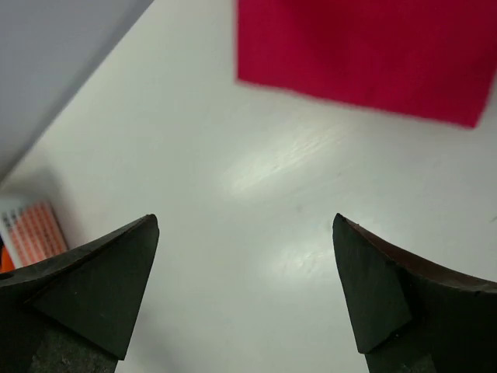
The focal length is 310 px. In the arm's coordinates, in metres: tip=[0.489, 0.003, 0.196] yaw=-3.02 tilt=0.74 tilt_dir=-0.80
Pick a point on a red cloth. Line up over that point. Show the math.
Red cloth: pixel (413, 57)
Going straight down, the gripper lands at: (341, 155)
Gap right in the picture: about 0.053 m
Gap up in the picture: about 0.086 m
Picture right, in the arm's axes = (cos(yaw), sin(yaw)) = (cos(-3.02), sin(-3.02)) = (-0.993, -0.121)
Picture up, in the arm's axes = (-sin(yaw), cos(yaw)) = (0.121, -0.993)
Move = gap right * picture right + gap up * picture up = 0.053 * (-0.993, -0.121) + 0.086 * (0.121, -0.993) = (-0.042, -0.092) m
Goal = tip + move = (0.489, 0.003) + (-0.042, -0.092) = (0.447, -0.089) m
Length of the move = sqrt((-0.042)^2 + (-0.092)^2) = 0.101 m
Lined up already (within 0.02 m)? 0.101 >= 0.02, so no
